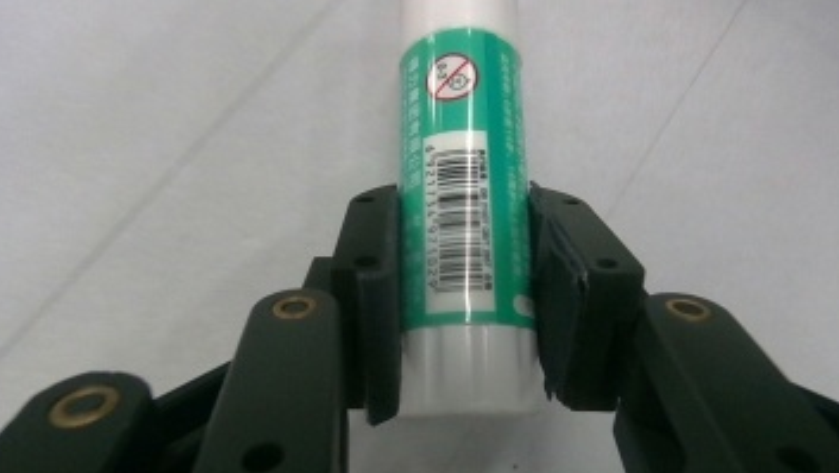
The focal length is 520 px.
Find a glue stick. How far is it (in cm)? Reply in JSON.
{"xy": [471, 374], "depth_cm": 7.8}
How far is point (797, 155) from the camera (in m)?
0.14
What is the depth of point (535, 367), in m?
0.08
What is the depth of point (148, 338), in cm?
11.4
